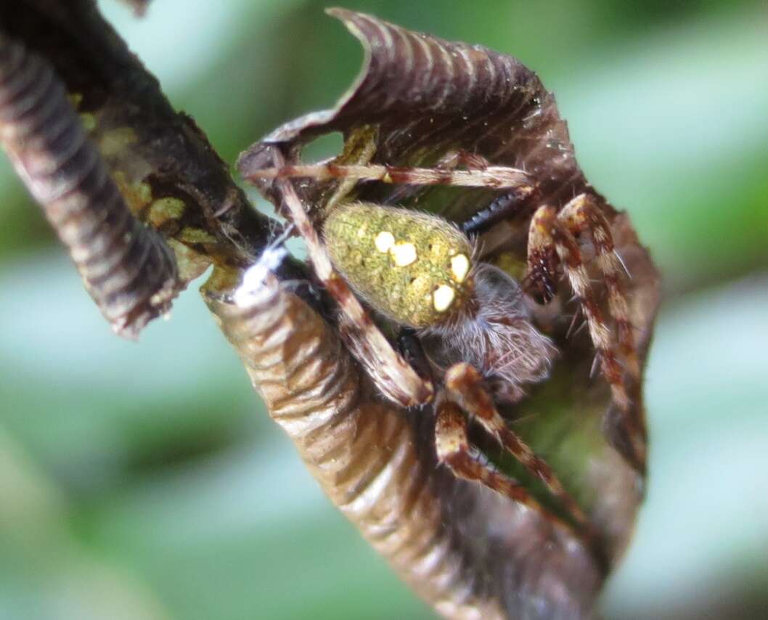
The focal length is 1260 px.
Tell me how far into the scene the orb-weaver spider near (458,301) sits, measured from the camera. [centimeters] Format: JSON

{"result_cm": 5.0}

